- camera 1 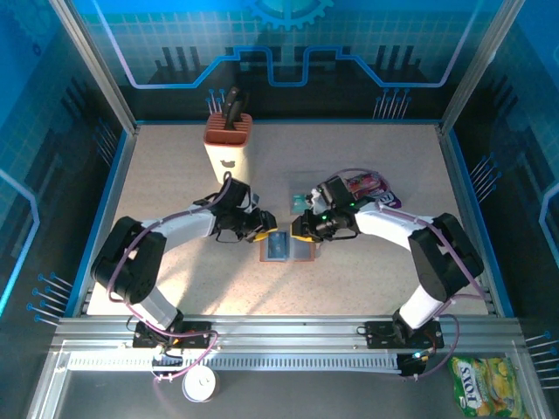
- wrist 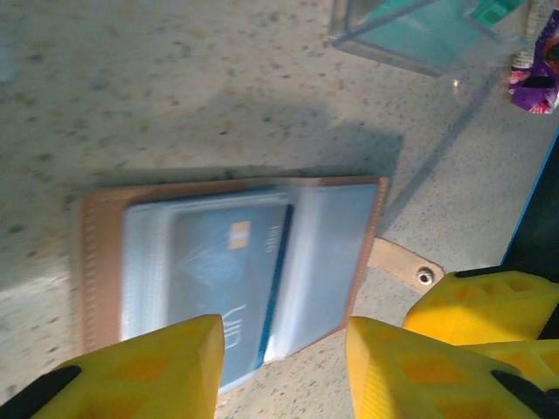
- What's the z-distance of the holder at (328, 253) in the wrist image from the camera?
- 17.4cm
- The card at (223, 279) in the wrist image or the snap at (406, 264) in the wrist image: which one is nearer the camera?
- the card
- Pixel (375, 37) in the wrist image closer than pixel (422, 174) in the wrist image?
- yes
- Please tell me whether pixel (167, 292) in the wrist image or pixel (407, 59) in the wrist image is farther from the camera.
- pixel (407, 59) in the wrist image
